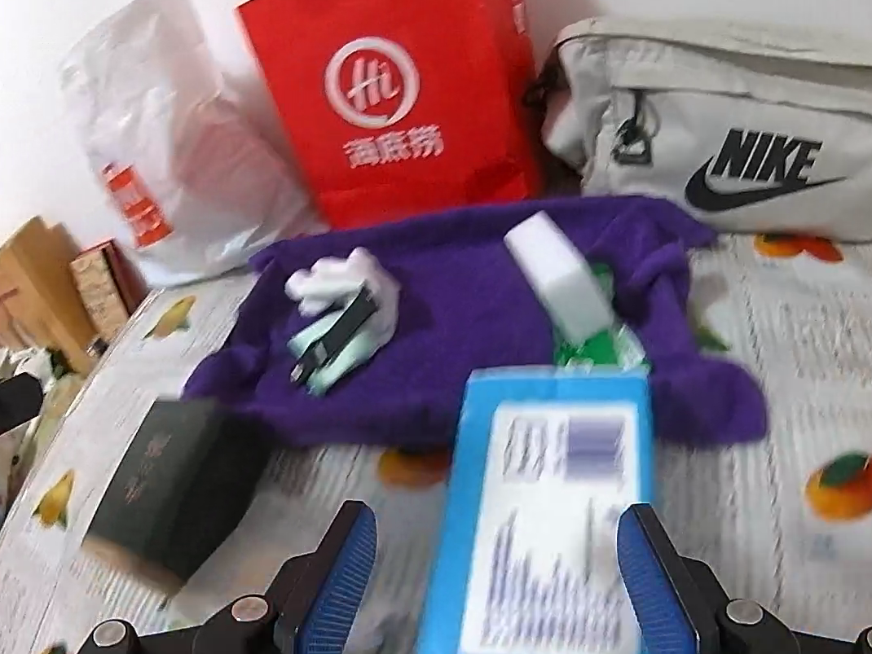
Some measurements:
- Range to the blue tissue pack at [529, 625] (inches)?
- 6.5 in
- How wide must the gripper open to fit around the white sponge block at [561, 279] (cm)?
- 3.3 cm
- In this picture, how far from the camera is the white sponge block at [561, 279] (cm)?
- 26.8 cm
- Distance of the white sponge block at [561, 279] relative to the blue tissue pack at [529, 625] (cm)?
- 17.8 cm
